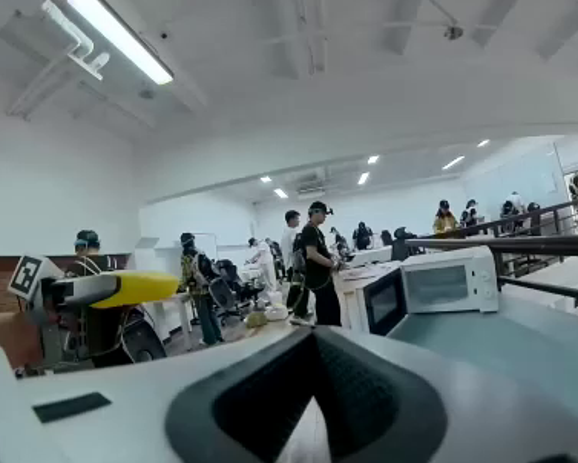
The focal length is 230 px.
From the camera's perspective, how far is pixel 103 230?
93.19 inches

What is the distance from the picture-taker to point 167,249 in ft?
11.063

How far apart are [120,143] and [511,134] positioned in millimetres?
5320

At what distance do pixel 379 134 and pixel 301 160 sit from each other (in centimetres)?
95.8

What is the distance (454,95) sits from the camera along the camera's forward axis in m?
2.191

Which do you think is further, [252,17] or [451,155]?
[451,155]

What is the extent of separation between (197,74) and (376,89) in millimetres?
2130

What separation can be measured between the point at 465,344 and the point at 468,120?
288.8 cm

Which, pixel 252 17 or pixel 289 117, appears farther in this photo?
pixel 289 117

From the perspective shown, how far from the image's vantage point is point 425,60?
2236mm

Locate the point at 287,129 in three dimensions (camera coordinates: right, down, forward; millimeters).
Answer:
(-35, -1184, 2539)

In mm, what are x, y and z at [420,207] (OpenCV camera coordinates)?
(3192, -534, 5045)

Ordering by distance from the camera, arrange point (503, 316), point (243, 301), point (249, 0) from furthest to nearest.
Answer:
point (243, 301) > point (249, 0) > point (503, 316)

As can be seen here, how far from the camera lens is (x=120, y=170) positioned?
2.655 m

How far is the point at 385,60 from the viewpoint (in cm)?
231.9

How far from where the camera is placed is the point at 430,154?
180.61 inches

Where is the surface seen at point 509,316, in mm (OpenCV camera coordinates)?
(804, 346, 622)

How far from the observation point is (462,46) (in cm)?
206.3

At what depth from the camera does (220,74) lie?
2.321m

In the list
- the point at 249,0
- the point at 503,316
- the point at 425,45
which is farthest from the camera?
the point at 425,45

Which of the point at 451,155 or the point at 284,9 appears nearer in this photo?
the point at 284,9

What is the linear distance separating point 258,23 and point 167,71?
99.4cm

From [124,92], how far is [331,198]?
4391 millimetres
